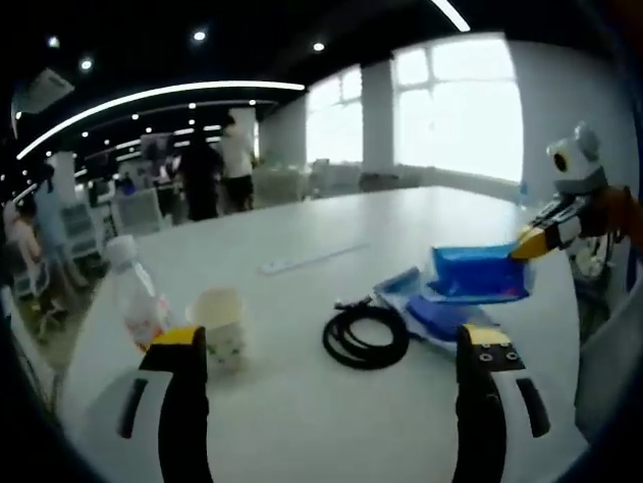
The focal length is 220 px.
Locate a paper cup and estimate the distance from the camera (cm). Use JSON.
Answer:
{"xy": [219, 326], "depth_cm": 18.2}

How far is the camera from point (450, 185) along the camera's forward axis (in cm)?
207.4

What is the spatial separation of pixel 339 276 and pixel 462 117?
7.980ft

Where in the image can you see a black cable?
(364, 336)

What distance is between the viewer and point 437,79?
5.746ft

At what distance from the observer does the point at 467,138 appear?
174.3cm

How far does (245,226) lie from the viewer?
74.0cm

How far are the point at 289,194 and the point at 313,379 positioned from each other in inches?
72.88

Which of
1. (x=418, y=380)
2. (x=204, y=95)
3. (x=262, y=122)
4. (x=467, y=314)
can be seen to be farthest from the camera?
(x=262, y=122)

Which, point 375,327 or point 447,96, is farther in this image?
point 447,96

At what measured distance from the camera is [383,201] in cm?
111.3

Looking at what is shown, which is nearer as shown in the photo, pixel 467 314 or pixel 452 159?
pixel 467 314

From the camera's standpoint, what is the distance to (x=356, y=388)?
19.0 centimetres

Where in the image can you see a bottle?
(136, 299)

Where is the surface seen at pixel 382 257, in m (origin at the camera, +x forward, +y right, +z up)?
(0.484, 0.141, -0.037)

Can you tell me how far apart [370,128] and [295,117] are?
2.409m

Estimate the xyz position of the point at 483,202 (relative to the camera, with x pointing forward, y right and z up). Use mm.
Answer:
(1160, 1107, 264)

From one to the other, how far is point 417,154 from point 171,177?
3311 millimetres

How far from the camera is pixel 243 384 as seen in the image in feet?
0.628

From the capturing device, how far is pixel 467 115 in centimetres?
164.3
